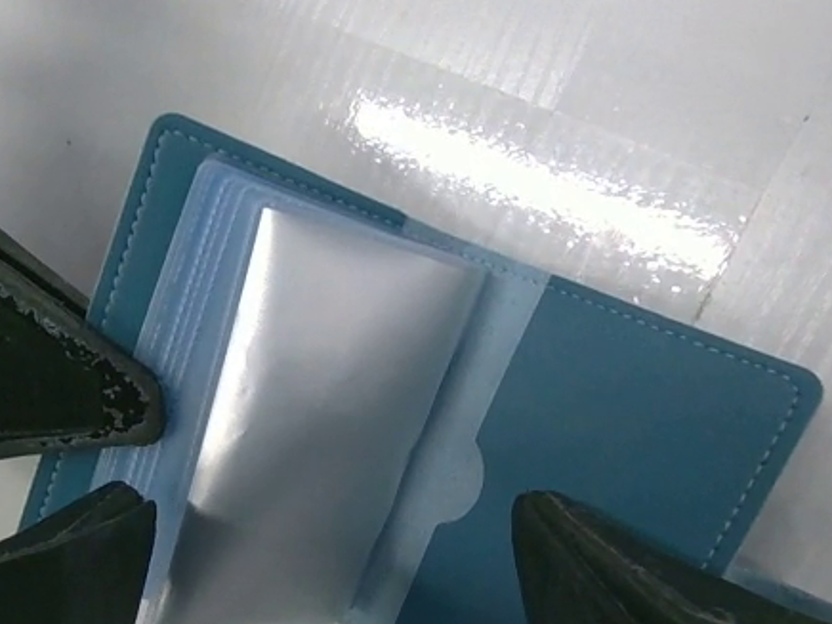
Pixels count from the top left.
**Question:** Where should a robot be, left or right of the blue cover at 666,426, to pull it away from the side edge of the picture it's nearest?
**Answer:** left

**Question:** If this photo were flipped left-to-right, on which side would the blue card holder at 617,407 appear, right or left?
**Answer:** left

